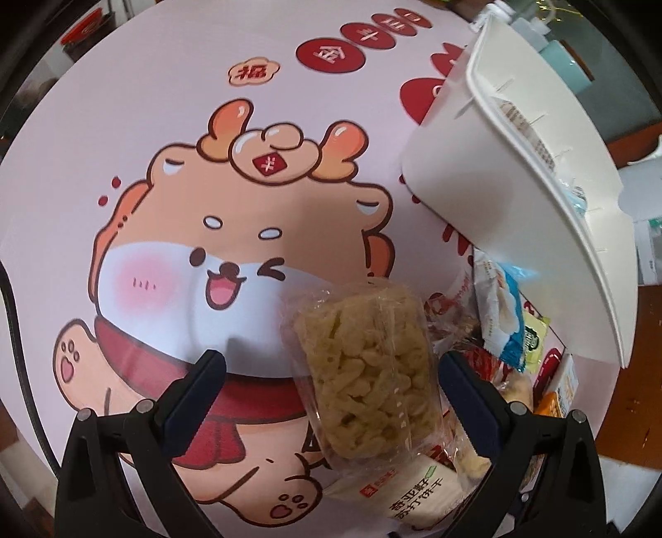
What's the camera's distance to point x=299, y=496 (metres)? Return JSON.
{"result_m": 0.116}
Point x=445, y=474 or point x=402, y=106, farther from camera? Return JSON.
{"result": "point x=402, y=106"}
Point x=311, y=330 vs point x=247, y=132, which is nearer the lens? Return JSON.
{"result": "point x=311, y=330"}
Find the distance between point x=524, y=385 and the camera. (in metres) Return JSON.
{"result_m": 0.128}
Point x=247, y=132 is how far from point x=402, y=106 (metres)? Return JSON.
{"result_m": 0.113}
how far away is point x=292, y=217 from the camera in this shot
(in metres) Return JSON.
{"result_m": 0.128}
Point x=311, y=330 to point x=445, y=474, how far (metres)? Return JSON.
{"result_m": 0.142}
